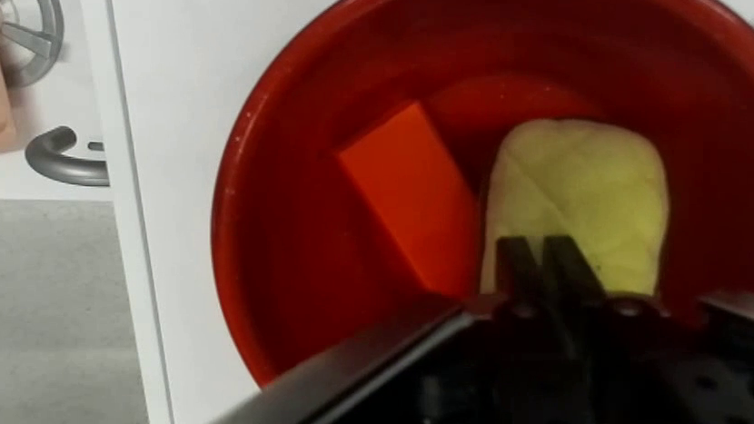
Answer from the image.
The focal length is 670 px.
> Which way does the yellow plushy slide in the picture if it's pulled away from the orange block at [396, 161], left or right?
right
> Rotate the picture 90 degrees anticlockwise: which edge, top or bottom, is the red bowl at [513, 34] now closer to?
top
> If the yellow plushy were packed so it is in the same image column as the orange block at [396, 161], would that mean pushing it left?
yes
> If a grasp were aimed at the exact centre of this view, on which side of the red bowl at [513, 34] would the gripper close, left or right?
left
